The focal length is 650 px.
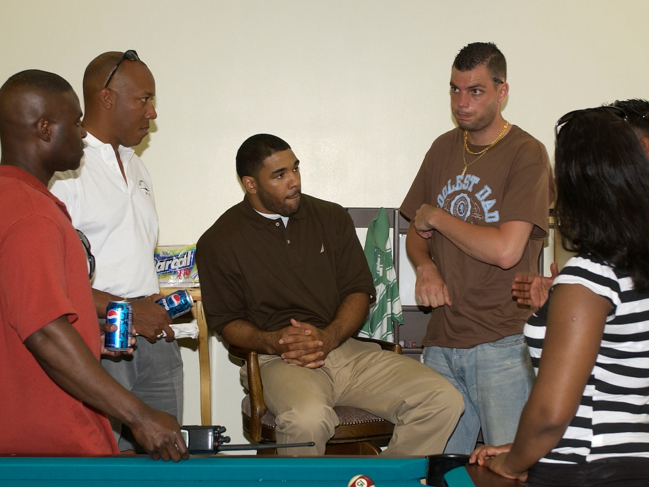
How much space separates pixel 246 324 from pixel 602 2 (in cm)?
299

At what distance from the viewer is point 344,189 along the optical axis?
4.15m

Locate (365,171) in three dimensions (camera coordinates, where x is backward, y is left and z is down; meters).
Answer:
(-4.14, -0.26, -0.46)

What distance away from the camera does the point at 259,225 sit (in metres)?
3.36

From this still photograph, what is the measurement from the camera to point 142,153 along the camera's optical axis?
4.07m

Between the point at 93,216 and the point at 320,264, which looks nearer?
the point at 93,216

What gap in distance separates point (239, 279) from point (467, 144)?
4.25ft

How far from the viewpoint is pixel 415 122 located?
13.5ft

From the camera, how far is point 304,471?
170 cm

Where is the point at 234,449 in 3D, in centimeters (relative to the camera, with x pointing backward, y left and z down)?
(-179, 25, 57)

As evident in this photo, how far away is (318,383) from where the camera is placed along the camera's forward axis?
9.82 ft

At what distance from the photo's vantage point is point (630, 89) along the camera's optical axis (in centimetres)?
408

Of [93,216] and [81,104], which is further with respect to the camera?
[81,104]

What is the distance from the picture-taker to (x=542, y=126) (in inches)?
161

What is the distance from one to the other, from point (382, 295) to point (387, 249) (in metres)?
0.28

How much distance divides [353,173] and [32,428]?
2.76m

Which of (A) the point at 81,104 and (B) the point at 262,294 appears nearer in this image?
(B) the point at 262,294

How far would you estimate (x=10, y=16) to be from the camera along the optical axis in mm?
3997

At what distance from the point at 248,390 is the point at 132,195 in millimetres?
1068

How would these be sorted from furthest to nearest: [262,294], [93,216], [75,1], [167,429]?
[75,1] → [262,294] → [93,216] → [167,429]

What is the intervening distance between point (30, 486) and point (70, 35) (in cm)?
315

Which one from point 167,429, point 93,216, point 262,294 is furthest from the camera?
point 262,294

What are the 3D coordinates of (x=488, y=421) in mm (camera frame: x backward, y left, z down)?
(-2737, -694, 752)
